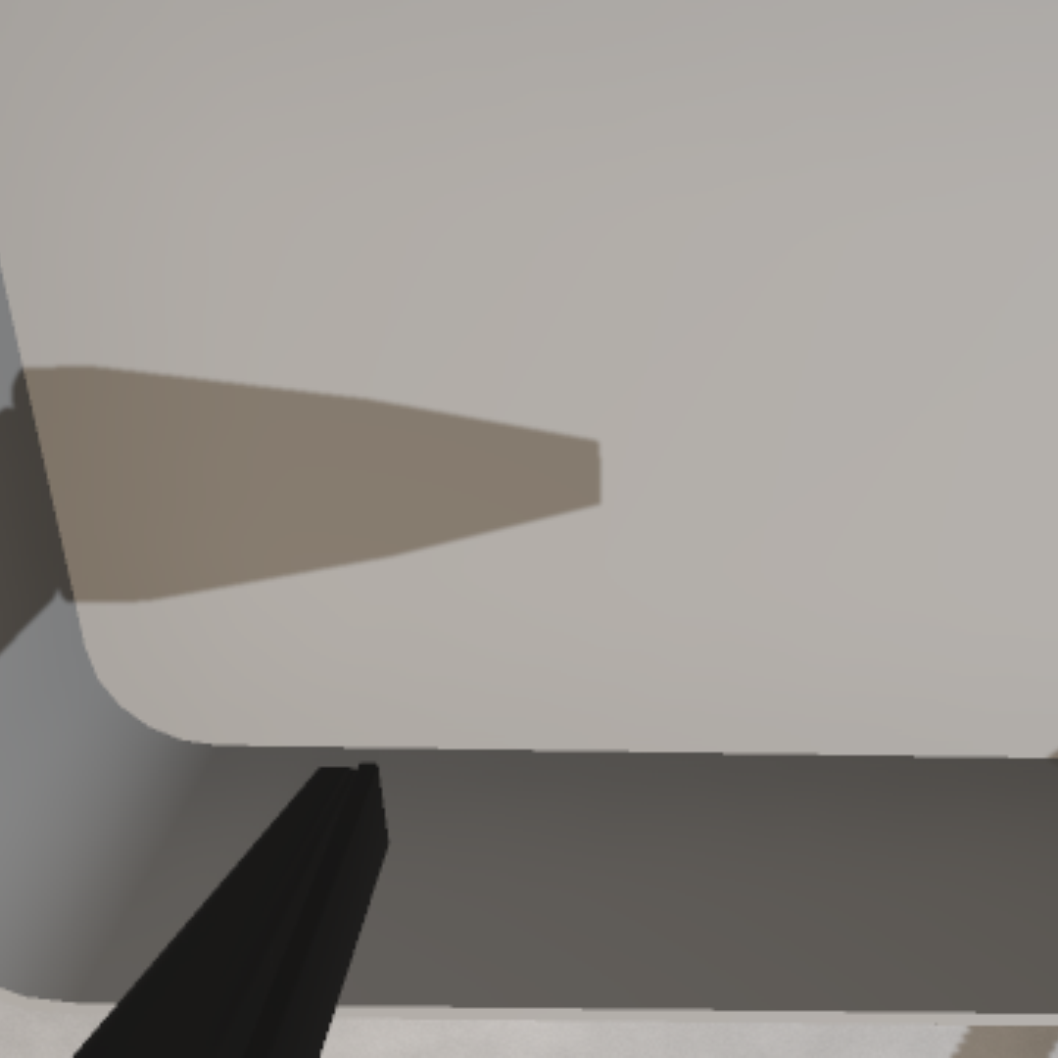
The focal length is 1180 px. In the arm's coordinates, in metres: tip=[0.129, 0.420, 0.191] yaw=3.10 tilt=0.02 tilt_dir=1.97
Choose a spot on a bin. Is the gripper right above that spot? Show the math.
Bin: pixel (680, 477)
Spot straight below the gripper: (727, 456)
Gap right in the image ~ -0.009 m
Gap up in the image ~ -0.003 m
Image right, in the arm's axes = (cos(yaw), sin(yaw)) = (cos(3.10), sin(3.10)) = (-0.999, 0.042)
Image up, in the arm's axes = (-sin(yaw), cos(yaw)) = (-0.042, -0.999)
Move = gap right * image right + gap up * image up = -0.009 * (-0.999, 0.042) + (-0.003) * (-0.042, -0.999) = (0.009, 0.003) m
Target = tip + move = (0.129, 0.420) + (0.009, 0.003) = (0.138, 0.423) m
Distance to move = sqrt(0.009**2 + 0.003**2) = 0.009 m
Lined up (within 0.02 m)? 0.009 < 0.02, so yes
